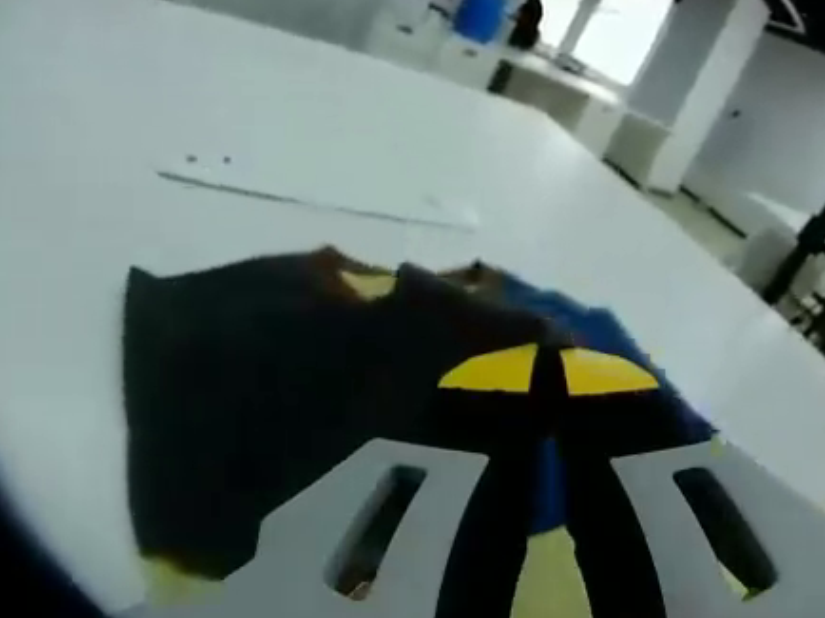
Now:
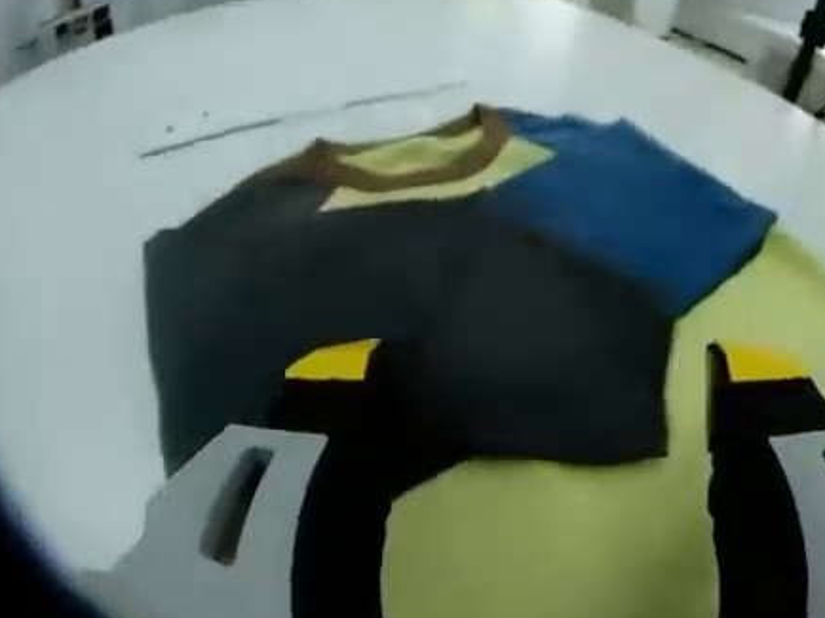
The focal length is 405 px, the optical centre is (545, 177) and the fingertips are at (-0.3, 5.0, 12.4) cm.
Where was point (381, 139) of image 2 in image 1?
[381, 267]
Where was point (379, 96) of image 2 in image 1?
[390, 214]
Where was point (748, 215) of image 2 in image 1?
[690, 429]
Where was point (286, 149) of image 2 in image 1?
[291, 241]
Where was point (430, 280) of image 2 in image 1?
[394, 435]
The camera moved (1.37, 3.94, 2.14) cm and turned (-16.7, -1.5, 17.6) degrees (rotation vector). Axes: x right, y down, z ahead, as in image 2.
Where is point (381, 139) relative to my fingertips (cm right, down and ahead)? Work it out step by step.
Same point in image 1: (381, 267)
Lens distortion: too large to triangulate
Depth by eye ~ 24.7 cm
Right of the camera ~ -10.7 cm
Down from the camera ~ -2.5 cm
From the fingertips = (right, down, depth) - fingertips = (-10.7, -2.5, 24.7) - (-0.3, 5.0, 12.4) = (-10.4, -7.5, 12.3) cm
Would the fingertips close on that exact spot? no
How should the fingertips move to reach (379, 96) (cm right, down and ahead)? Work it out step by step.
Same point in image 1: (390, 214)
Lens distortion: too large to triangulate
Depth by eye ~ 30.1 cm
Right of the camera ~ -13.3 cm
Down from the camera ~ -6.6 cm
From the fingertips = (right, down, depth) - fingertips = (-13.3, -6.6, 30.1) - (-0.3, 5.0, 12.4) = (-13.0, -11.6, 17.7) cm
Would the fingertips close on that exact spot? no
